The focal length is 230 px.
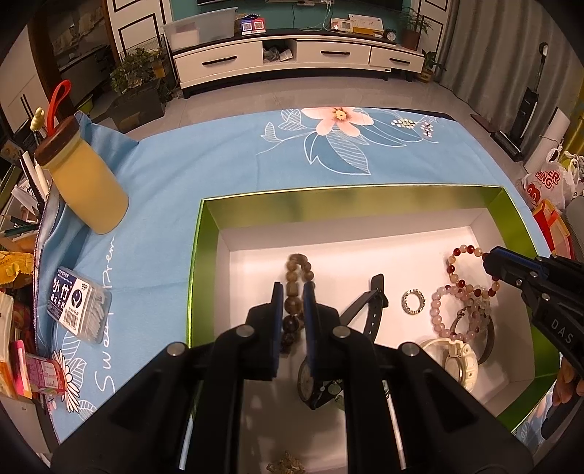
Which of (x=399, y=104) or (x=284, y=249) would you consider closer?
(x=284, y=249)

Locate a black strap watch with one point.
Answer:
[372,311]

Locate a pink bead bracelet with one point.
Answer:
(440,310)

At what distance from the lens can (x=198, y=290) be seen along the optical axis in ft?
0.364

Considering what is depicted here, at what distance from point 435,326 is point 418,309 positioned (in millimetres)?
24

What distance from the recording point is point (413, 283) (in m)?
0.175

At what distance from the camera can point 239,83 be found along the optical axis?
1.356 metres

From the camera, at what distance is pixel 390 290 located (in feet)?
0.567

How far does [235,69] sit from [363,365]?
1684mm

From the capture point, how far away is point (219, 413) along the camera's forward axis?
41mm

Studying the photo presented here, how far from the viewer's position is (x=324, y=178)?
24.2 centimetres

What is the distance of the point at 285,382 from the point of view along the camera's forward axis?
13.6 cm

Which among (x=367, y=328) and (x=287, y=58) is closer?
(x=367, y=328)

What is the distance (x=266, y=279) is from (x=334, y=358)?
117 mm

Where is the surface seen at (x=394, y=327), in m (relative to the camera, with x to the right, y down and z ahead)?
(0.083, 0.078, 0.156)

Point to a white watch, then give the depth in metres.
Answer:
(450,359), 0.122 metres

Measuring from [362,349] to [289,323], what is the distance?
63mm

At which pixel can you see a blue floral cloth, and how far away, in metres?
(218, 164), 0.255 metres

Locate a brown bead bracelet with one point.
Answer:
(303,266)

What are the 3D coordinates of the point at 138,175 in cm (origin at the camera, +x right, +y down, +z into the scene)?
(-21.3, -7.7, 25.2)

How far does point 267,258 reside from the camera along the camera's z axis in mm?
187

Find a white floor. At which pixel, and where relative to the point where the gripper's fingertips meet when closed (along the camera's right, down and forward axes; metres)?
(365, 252), offset (0.065, -0.016, 0.060)

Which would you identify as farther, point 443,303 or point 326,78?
point 326,78
